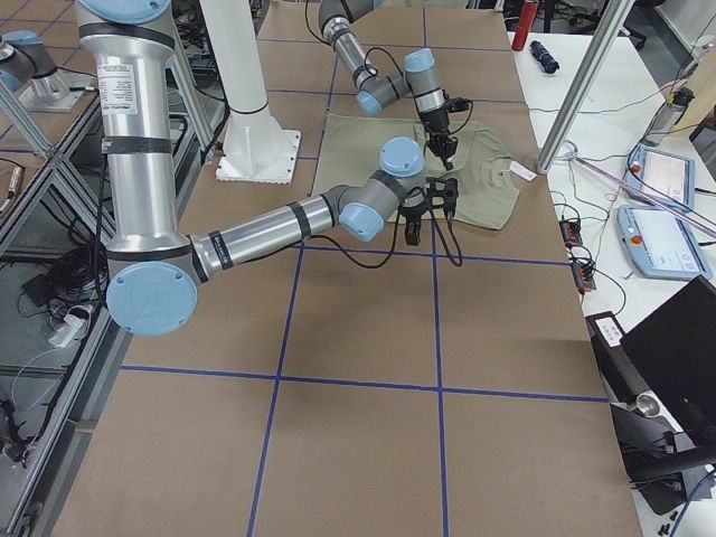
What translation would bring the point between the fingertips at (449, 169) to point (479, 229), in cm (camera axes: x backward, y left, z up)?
-6.3, -10.9, -17.6
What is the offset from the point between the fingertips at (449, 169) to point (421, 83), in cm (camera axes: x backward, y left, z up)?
12.3, 10.3, 20.4
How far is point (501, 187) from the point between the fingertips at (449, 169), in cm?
26.5
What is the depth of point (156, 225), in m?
0.59
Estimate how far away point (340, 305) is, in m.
1.14
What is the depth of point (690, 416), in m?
0.89
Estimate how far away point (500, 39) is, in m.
1.98
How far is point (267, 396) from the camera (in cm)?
99.7
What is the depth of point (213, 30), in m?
1.07
